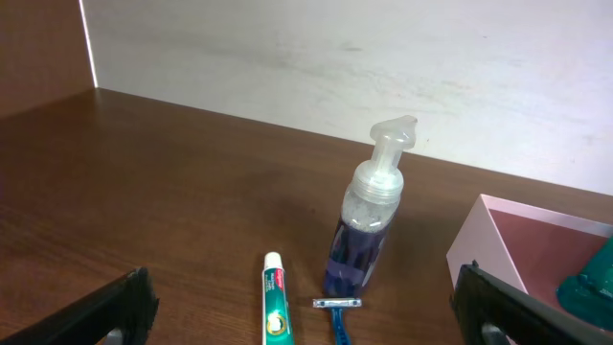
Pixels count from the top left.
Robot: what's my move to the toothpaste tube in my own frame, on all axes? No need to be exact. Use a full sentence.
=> Seen from the gripper's frame, the fingertips reach the toothpaste tube by moving 3 centimeters left, 14 centimeters down and 13 centimeters forward.
